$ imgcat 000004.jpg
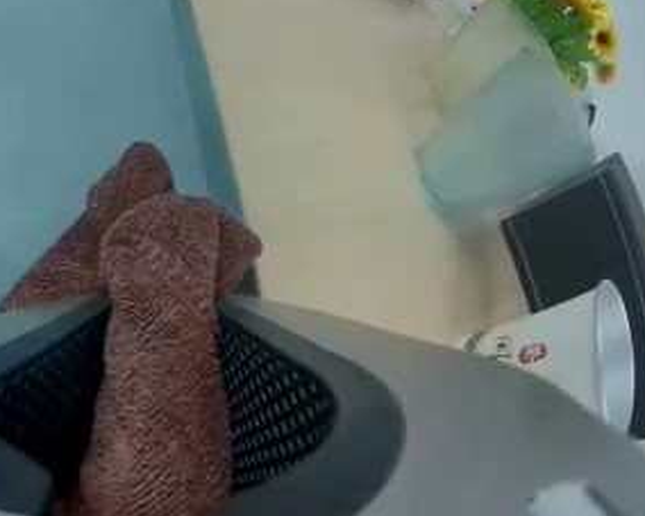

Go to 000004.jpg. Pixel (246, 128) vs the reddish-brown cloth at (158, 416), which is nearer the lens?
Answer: The reddish-brown cloth at (158, 416)
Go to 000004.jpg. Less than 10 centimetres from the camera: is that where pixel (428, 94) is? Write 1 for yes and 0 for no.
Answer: 0
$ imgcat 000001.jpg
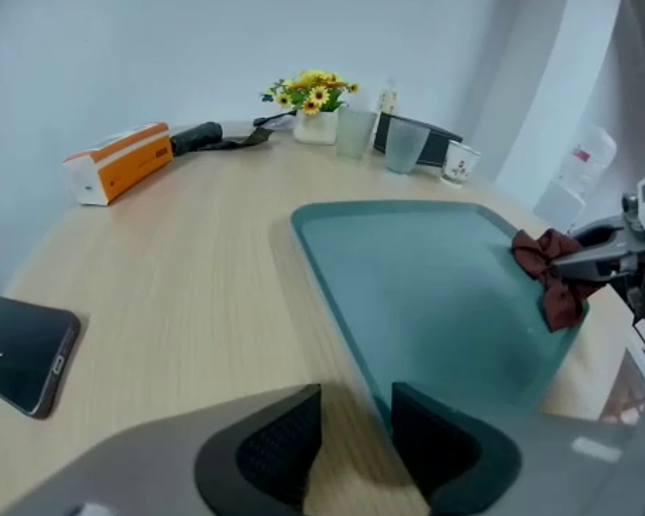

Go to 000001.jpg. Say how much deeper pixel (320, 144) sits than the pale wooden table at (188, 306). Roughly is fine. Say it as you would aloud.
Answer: Thirty-six centimetres
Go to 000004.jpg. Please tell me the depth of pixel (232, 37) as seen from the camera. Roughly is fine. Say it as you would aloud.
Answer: Eighteen centimetres
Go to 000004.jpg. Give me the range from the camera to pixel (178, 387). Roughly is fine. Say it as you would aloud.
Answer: Nine centimetres
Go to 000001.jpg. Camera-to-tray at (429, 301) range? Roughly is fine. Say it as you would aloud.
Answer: Fifteen centimetres
